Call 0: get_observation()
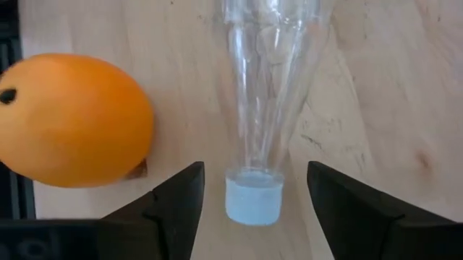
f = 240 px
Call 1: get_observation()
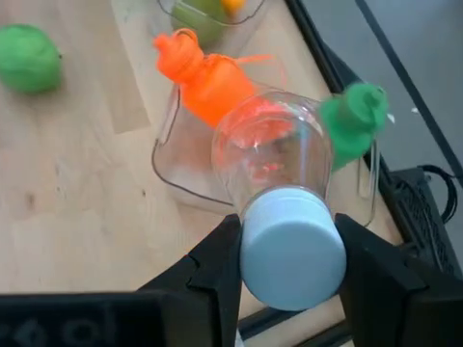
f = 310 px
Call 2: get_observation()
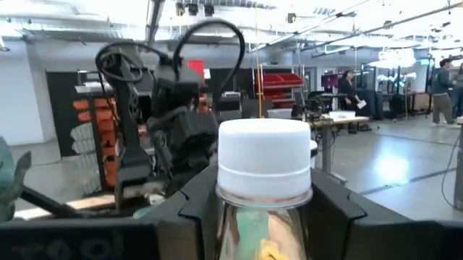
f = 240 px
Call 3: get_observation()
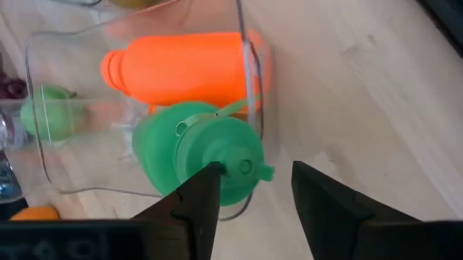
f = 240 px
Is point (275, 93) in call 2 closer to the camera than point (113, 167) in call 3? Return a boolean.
false
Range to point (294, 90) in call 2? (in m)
3.543
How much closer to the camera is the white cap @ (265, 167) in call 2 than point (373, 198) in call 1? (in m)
0.394
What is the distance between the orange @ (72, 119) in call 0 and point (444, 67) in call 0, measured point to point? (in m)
0.200
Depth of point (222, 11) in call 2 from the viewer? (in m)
4.009
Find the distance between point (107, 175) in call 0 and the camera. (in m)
0.121
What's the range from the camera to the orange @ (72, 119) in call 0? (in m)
0.101
